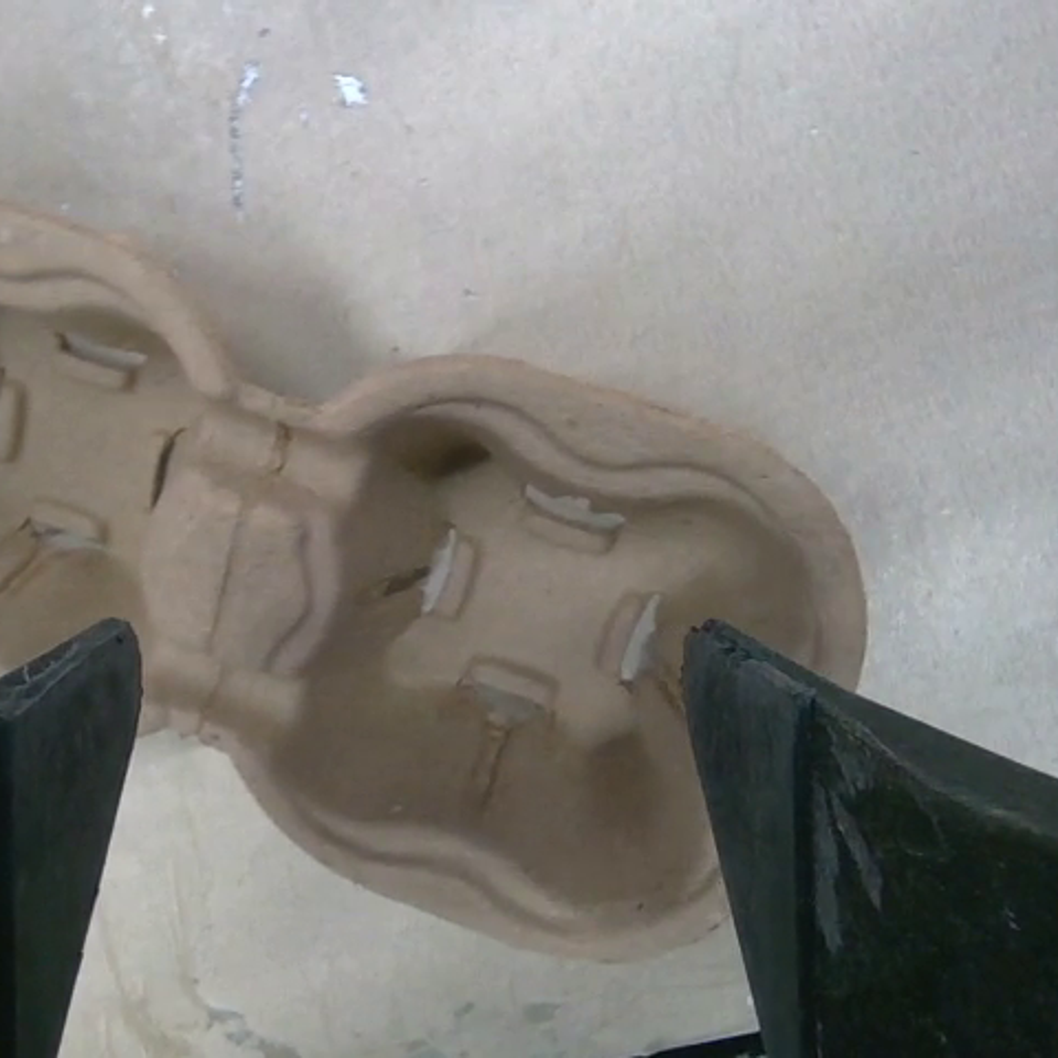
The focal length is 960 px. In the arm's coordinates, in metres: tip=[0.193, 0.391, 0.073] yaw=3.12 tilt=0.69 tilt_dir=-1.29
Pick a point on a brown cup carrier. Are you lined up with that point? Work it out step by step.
Brown cup carrier: at (413, 567)
Going straight down, the gripper lands at: (480, 550)
Error right in the image ≈ -0.012 m
Error up in the image ≈ -0.001 m
Image right, in the arm's axes = (cos(yaw), sin(yaw)) = (cos(3.12), sin(3.12)) = (-1.000, 0.022)
Image up, in the arm's axes = (-sin(yaw), cos(yaw)) = (-0.022, -1.000)
Move = error right × image right + error up × image up = -0.012 × (-1.000, 0.022) + (-0.001) × (-0.022, -1.000) = (0.012, 0.001) m
Target = tip + move = (0.193, 0.391) + (0.012, 0.001) = (0.205, 0.392) m
Distance to move = √(0.012² + 0.001²) = 0.012 m
Lined up (within 0.02 m)? 0.012 < 0.02, so yes
